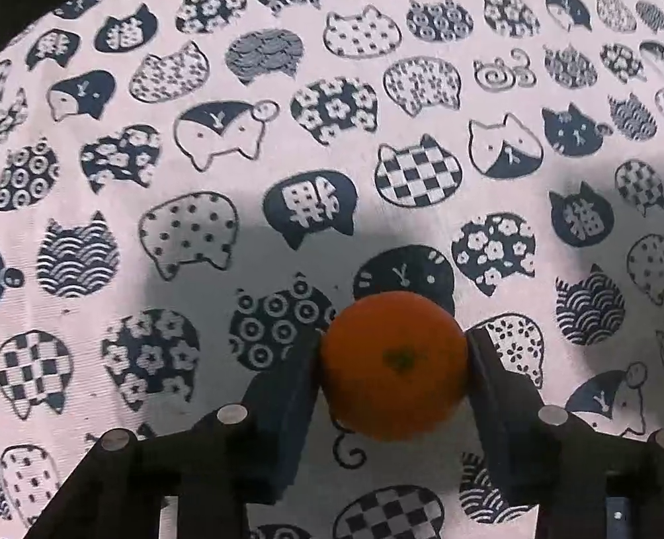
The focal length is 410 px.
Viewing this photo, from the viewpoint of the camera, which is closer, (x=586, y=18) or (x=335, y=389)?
(x=335, y=389)

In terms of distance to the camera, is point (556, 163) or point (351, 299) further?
point (556, 163)

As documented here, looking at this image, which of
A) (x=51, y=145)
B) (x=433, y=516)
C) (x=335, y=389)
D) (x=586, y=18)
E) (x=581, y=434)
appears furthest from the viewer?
(x=586, y=18)

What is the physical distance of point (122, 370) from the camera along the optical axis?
0.452 ft

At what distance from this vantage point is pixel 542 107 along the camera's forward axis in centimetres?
18.5

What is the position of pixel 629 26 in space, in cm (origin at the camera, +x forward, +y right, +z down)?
(20.0, 21.6, -17.9)

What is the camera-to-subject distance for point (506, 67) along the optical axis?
190mm

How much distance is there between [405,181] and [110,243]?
12.9cm

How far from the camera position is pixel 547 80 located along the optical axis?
0.189 m

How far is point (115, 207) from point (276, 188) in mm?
71

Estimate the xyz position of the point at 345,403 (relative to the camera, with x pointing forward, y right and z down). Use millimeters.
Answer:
(103, 3, 35)

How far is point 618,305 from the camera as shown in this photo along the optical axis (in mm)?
154

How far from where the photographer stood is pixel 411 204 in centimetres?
16.9

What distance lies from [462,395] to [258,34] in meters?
0.191

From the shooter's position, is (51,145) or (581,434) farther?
(51,145)

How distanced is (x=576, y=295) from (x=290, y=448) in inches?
5.65

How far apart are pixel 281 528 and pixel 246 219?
0.121m

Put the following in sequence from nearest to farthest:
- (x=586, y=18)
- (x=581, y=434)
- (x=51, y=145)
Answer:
(x=581, y=434) → (x=51, y=145) → (x=586, y=18)

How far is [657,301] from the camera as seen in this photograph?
0.499 ft

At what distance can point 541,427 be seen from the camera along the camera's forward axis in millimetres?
68

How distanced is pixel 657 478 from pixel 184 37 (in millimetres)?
250

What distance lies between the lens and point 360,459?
13.8cm

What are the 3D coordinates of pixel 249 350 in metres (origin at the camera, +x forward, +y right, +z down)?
(0.148, -0.031, 0.030)
